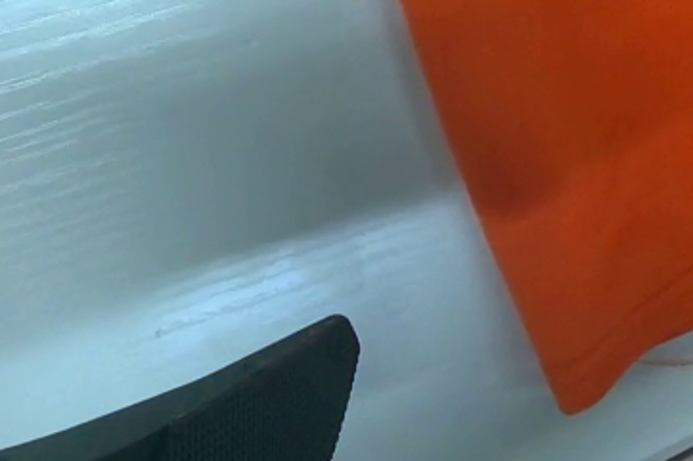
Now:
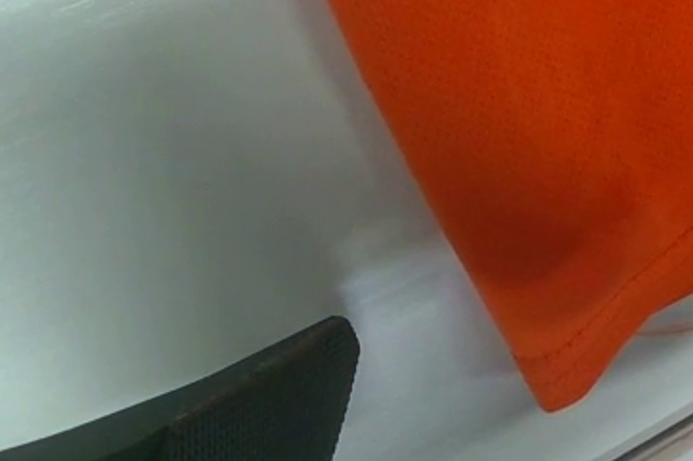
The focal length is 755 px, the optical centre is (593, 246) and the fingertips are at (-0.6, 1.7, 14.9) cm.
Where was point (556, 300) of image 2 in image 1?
[577, 316]
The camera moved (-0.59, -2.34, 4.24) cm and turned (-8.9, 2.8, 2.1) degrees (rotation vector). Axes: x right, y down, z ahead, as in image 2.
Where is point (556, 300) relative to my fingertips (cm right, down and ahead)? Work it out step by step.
Same point in image 1: (577, 316)
Lens distortion: small
Without the rotation = (577, 316) rotated by (8.9, -2.8, -2.1) degrees = (540, 200)
Parallax in y = 200 − 300 = -100 px
Pixels from centre = 200 − 246 = -46 px
Depth = (focal length × move down − pixels from centre × move ahead) ÷ parallax = (755 × (-2.34) − (-46) × 4.24) ÷ (-100) = (-1766.7 − (-195.04)) ÷ (-100) = -1571.66 ÷ (-100) = 15.7 cm
Right of the camera = (x − centre x) × depth ÷ focal length = (556 − 593) × 15.7 ÷ 755 = -0.8 cm
Down from the camera = (y − centre y) × depth ÷ focal length = (300 − 246) × 15.7 ÷ 755 = 1.1 cm
Offset = (right, down, depth) − fingertips = (-0.8, 1.1, 15.7) − (-0.6, 1.7, 14.9) = (-0.2, -0.6, 0.8) cm
Between the fingers? maybe
